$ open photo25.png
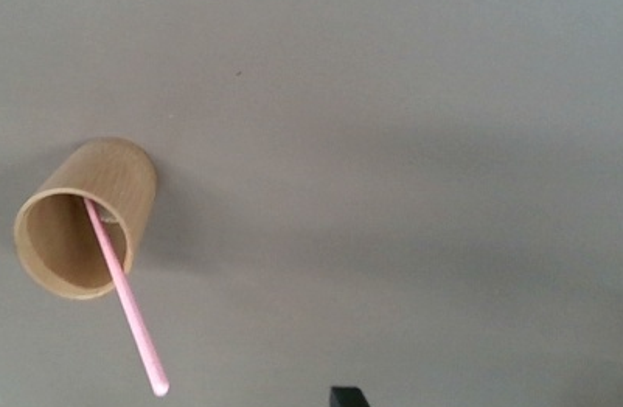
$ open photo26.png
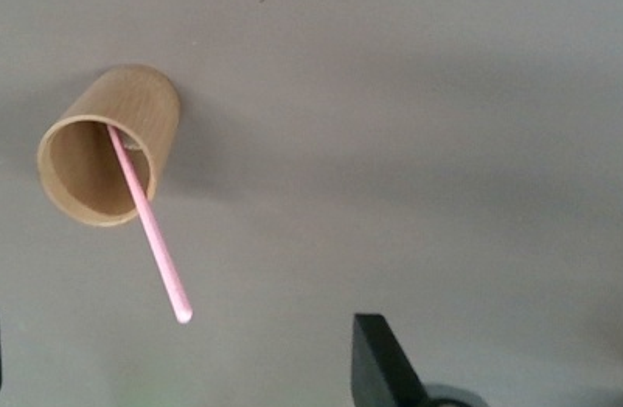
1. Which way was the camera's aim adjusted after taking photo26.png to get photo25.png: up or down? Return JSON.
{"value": "up"}
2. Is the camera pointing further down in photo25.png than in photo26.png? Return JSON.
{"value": "no"}
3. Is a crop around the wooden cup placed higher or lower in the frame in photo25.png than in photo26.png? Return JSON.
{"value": "lower"}
